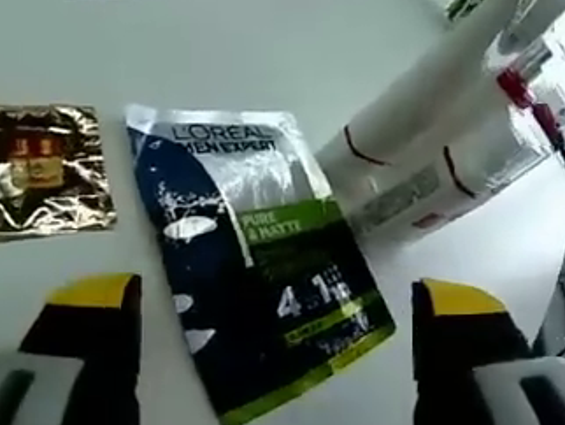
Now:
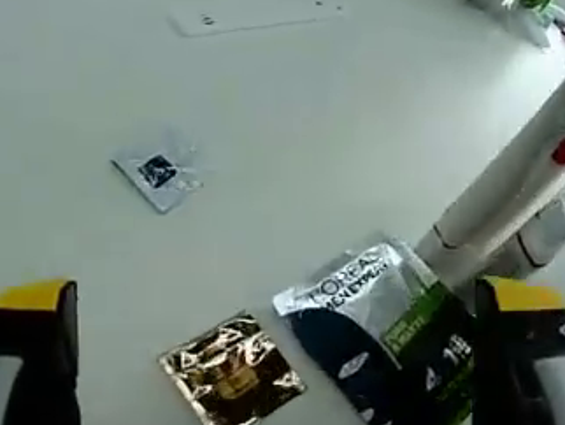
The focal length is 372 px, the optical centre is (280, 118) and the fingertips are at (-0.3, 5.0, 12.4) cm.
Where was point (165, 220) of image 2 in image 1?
[66, 4]
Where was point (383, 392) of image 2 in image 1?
[215, 284]
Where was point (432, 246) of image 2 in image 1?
[336, 153]
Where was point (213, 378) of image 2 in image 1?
[13, 151]
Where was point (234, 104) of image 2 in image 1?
out of view
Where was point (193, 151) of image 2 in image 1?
out of view
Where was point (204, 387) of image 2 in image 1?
out of view
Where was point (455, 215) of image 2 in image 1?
[370, 115]
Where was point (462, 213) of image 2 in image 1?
[378, 114]
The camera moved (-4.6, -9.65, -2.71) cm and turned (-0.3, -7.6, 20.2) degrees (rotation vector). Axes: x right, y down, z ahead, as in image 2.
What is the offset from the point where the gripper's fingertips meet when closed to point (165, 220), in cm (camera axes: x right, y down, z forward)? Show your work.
In image 1: (66, 4)
Lens distortion: too large to triangulate
Depth by eye ~ 23.9 cm
Right of the camera ~ -7.9 cm
Down from the camera ~ 7.0 cm
Offset = (right, down, depth) - fingertips = (-7.9, 7.0, 23.9) - (-0.3, 5.0, 12.4) = (-7.6, 2.0, 11.5) cm
If I closed now, would that point be between the fingertips? no
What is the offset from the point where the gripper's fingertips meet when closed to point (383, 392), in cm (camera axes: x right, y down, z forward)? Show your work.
In image 1: (215, 284)
Lens distortion: too large to triangulate
Depth by eye ~ 17.7 cm
Right of the camera ~ 6.4 cm
Down from the camera ~ 17.0 cm
Offset = (right, down, depth) - fingertips = (6.4, 17.0, 17.7) - (-0.3, 5.0, 12.4) = (6.7, 12.0, 5.3) cm
If I closed now, would that point be between the fingertips? no
